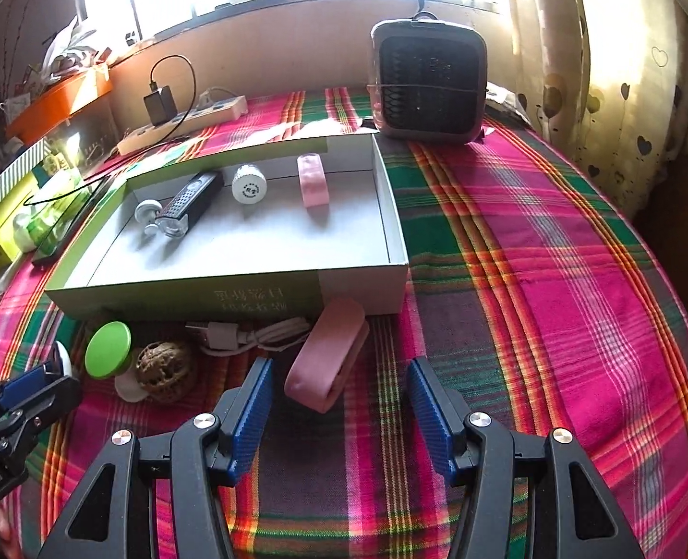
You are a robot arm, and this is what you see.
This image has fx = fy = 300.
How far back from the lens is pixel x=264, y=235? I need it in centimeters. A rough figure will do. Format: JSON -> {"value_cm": 19}
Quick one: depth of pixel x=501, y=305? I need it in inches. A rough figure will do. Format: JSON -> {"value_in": 6}
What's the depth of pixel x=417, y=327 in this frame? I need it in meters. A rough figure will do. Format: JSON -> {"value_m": 0.14}
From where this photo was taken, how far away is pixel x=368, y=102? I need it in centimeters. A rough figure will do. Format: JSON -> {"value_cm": 40}
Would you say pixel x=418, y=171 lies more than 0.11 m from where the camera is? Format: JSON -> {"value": true}
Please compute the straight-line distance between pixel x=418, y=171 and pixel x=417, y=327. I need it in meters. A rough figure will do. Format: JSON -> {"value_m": 0.15}
